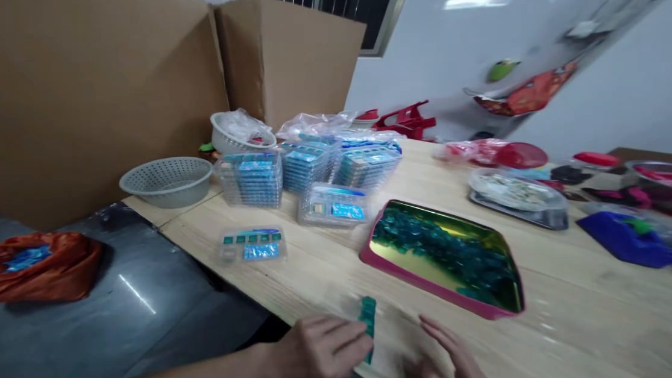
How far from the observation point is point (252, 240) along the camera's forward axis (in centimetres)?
40.8

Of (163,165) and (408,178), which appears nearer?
(163,165)

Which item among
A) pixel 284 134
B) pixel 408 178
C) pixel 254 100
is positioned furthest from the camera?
pixel 408 178

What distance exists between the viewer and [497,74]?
5.360 feet

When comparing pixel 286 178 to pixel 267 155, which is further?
pixel 286 178

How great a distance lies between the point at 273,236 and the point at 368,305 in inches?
9.20

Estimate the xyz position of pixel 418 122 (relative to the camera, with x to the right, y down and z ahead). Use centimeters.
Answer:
(60.0, -69.4, 170.4)

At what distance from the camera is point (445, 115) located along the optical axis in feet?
7.04

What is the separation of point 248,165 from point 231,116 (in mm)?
246

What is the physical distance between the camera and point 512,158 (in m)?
1.02

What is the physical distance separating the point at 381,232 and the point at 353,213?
0.342 feet

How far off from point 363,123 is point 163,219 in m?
1.09

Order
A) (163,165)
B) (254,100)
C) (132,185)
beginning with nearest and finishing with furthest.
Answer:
(132,185) < (163,165) < (254,100)

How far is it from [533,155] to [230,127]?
1186mm

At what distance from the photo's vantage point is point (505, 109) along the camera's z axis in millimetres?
1688

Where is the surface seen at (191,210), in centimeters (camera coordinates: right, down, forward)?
(-41.1, 8.5, 45.4)

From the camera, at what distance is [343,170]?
1.882 ft

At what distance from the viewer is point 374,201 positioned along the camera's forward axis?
2.176 ft

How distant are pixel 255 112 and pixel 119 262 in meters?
1.39

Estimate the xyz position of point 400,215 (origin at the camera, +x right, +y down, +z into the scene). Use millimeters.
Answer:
(156, 91, 583)

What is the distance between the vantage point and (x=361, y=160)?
54.1cm

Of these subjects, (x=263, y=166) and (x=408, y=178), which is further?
(x=408, y=178)

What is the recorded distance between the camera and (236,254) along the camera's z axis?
1.221ft
